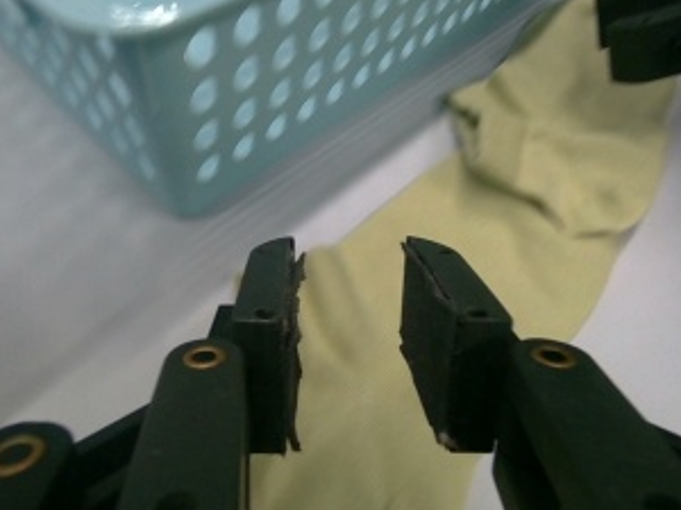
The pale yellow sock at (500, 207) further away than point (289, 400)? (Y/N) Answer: Y
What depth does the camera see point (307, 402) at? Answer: about 14.2 centimeters
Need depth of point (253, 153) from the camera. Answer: about 17.1 centimeters
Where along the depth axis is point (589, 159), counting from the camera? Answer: about 21.3 centimeters
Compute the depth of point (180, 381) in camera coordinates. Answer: about 6.5 centimeters
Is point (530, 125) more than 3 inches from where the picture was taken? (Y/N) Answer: Y
